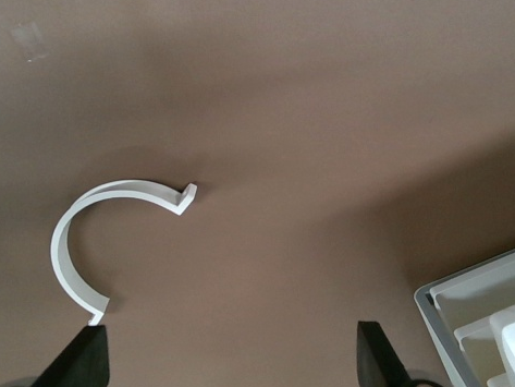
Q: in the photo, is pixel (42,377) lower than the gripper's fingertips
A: Yes.
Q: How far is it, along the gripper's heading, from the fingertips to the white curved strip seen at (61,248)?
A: That'd be 26.3 cm.
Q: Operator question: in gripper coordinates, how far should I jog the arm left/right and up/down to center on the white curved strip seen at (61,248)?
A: The gripper should go 19.5 cm to the left and 3.9 cm down.
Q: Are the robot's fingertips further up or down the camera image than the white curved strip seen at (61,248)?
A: The robot's fingertips are further down in the camera image.
